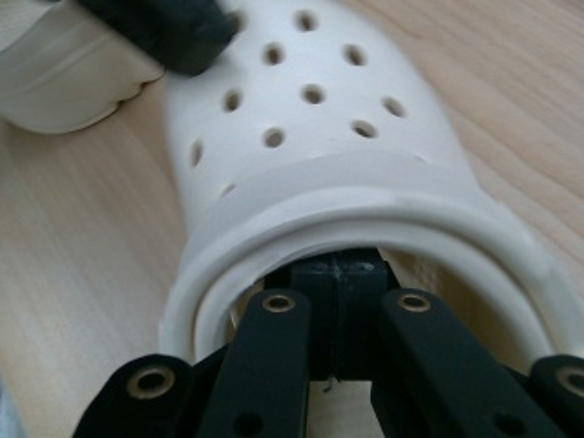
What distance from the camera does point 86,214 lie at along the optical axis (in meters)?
0.20

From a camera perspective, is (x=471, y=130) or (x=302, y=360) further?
(x=471, y=130)

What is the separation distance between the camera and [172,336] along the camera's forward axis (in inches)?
3.44

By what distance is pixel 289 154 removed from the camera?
0.09 meters

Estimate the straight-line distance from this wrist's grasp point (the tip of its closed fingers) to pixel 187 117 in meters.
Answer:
0.06

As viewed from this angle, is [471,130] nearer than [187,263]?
No

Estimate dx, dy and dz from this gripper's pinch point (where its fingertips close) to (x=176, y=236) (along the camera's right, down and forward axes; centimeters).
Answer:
(-6.2, 0.2, 7.3)

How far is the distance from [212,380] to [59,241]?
0.17m

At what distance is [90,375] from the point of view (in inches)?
6.76

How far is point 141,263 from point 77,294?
34 millimetres

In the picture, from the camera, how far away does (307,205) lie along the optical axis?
0.245 feet

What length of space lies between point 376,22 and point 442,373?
0.635ft

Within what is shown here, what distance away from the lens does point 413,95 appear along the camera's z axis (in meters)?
0.10

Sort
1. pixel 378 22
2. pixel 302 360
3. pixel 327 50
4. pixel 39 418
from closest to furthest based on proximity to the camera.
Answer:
pixel 302 360, pixel 327 50, pixel 39 418, pixel 378 22

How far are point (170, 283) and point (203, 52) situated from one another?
10.3 centimetres

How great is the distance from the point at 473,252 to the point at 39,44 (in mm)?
189

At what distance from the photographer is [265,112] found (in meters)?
0.10

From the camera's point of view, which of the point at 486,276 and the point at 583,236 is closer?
the point at 486,276

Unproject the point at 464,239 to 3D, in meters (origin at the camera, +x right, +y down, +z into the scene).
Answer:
(0.035, 0.004, 0.080)

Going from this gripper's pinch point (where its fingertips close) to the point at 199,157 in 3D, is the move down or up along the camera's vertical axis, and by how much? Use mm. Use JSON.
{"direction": "up", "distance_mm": 22}

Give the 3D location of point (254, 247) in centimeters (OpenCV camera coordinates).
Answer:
(-0.7, 0.5, 7.7)

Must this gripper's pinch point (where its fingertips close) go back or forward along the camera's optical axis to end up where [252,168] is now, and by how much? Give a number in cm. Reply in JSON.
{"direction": "back", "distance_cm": 2.5}

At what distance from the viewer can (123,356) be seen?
6.75 inches

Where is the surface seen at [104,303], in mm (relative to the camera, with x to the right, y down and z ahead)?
(-86, 39, 181)

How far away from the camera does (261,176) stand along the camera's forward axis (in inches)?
3.23

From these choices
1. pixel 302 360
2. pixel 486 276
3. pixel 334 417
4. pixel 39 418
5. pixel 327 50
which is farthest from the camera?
pixel 39 418
